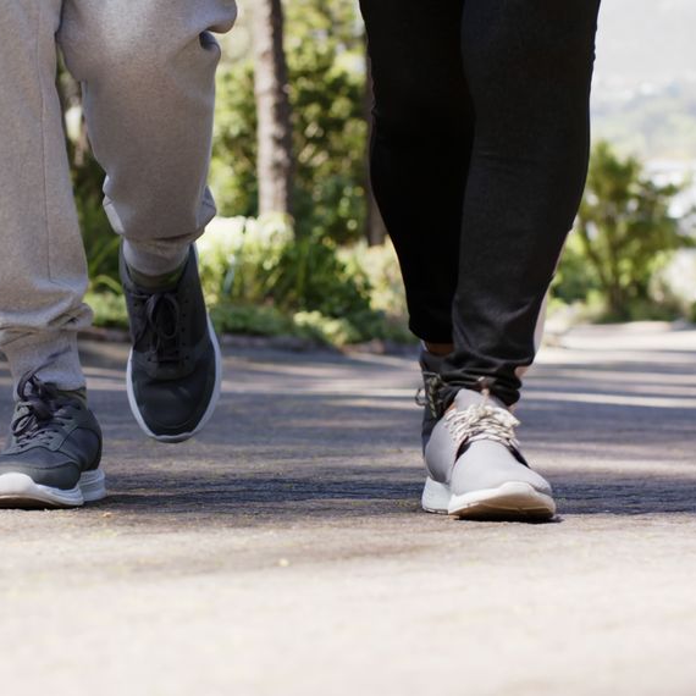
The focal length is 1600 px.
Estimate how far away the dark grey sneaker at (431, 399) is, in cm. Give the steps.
Edges: (420, 351), (428, 440)
Real size parallel to the image plane ≈ 16.3 cm
Size in pixels = sqrt((428 - 420)^2 + (440 - 351)^2) = 89 px
Distance from the camera = focal length * real size / size in pixels = 1600 * 16.3 / 89 = 293.0 cm
